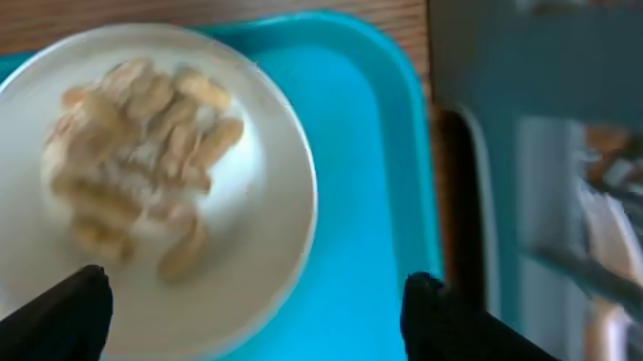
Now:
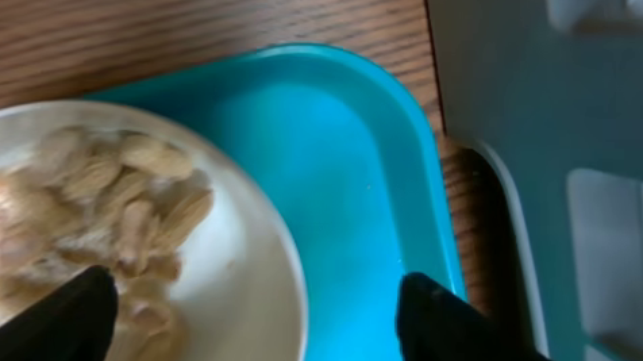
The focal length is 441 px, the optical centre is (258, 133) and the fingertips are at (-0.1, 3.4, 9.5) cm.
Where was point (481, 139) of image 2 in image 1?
[460, 102]
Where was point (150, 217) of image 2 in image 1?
[193, 137]
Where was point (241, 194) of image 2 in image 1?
[265, 127]
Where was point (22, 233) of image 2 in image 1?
[90, 140]
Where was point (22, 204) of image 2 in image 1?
[93, 116]
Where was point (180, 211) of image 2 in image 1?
[217, 135]
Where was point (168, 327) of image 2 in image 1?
[195, 231]
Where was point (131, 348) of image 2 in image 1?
[166, 244]
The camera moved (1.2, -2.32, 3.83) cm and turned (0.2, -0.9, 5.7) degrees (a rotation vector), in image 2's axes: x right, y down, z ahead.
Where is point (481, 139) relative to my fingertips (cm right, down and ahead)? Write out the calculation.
In image 1: (460, 102)
Lens distortion: small
With the camera's turn undone = (460, 102) rotated by (-0.2, 0.9, -5.7) degrees = (464, 83)
Disparity in y = 83 - 139 = -56 px
Pixels from centre = 83 - 133 = -50 px
Depth = (focal length * move down - pixels from centre * move ahead) / disparity = (441 * (-2.32) - (-50) * 3.83) / (-56) = (-1023.12 - (-191.5)) / (-56) = -831.62 / (-56) = 14.9 cm
Right of the camera = (x - centre x) * depth / focal length = (481 - 258) * 14.9 / 441 = 7.5 cm
Down from the camera = (y - centre y) * depth / focal length = (139 - 133) * 14.9 / 441 = 0.2 cm
Offset = (right, down, depth) - fingertips = (7.5, 0.2, 14.9) - (-0.1, 3.4, 9.5) = (7.6, -3.2, 5.4) cm
Would closing now pinch that exact spot? no
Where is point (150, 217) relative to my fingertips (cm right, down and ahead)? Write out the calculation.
In image 1: (193, 137)
Lens distortion: small
With the camera's turn undone = (193, 137) rotated by (-0.2, 0.9, -5.7) degrees = (201, 145)
Disparity in y = 145 - 217 = -72 px
Pixels from centre = 145 - 133 = 12 px
Depth = (focal length * move down - pixels from centre * move ahead) / disparity = (441 * (-2.32) - 12 * 3.83) / (-72) = (-1023.12 - 45.96) / (-72) = -1069.08 / (-72) = 14.8 cm
Right of the camera = (x - centre x) * depth / focal length = (150 - 258) * 14.8 / 441 = -3.6 cm
Down from the camera = (y - centre y) * depth / focal length = (217 - 133) * 14.8 / 441 = 2.8 cm
Offset = (right, down, depth) - fingertips = (-3.6, 2.8, 14.8) - (-0.1, 3.4, 9.5) = (-3.5, -0.6, 5.3) cm
Would closing now pinch that exact spot? no
